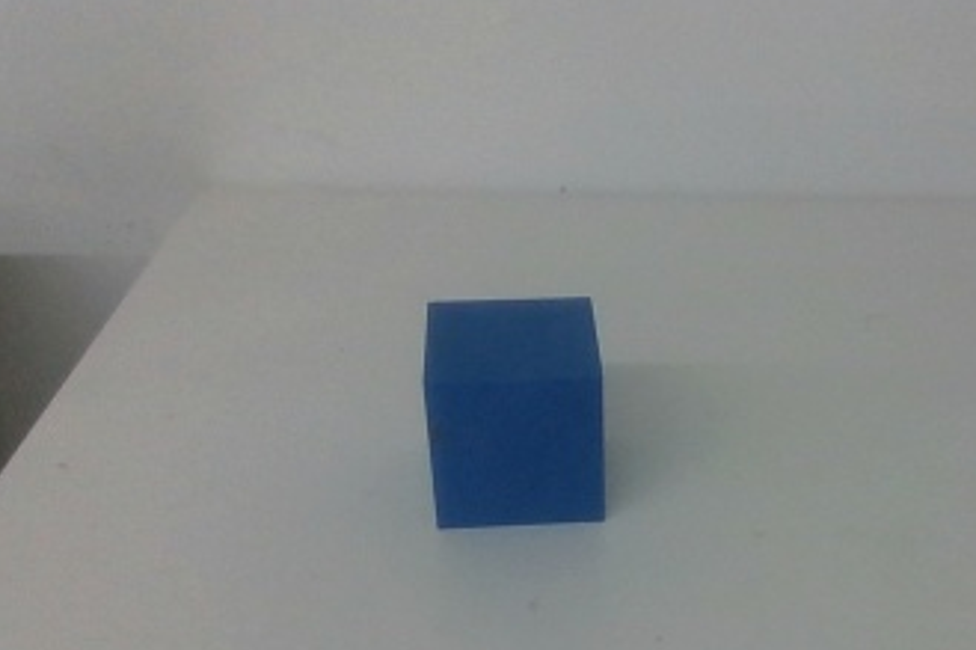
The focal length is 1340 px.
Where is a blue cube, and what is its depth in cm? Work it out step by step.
Position in the image: (517, 411)
Edge pixels: (511, 302), (518, 524)
Apparent span = √((518 − 511)² + (524 − 302)²) = 222 px
Physical span ≈ 6.7 cm
Depth = focal length × physical span / apparent span = 1340 × 6.7 / 222 = 40.4 cm
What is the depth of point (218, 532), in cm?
40.3
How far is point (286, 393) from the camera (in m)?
0.47
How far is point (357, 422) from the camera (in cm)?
45.7
